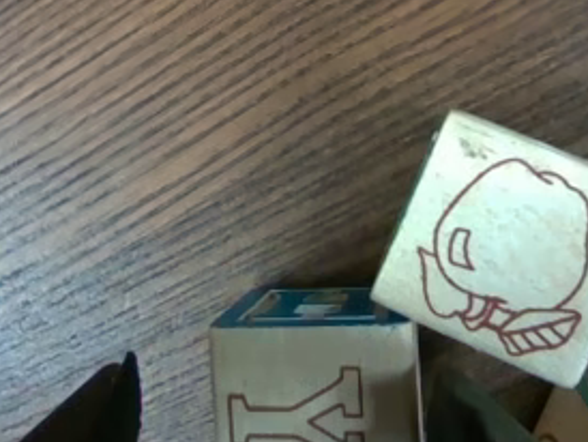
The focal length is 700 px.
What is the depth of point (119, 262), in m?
0.14
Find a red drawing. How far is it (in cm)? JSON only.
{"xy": [320, 423], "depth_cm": 9.8}
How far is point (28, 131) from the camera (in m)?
0.14
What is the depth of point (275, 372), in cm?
9.9
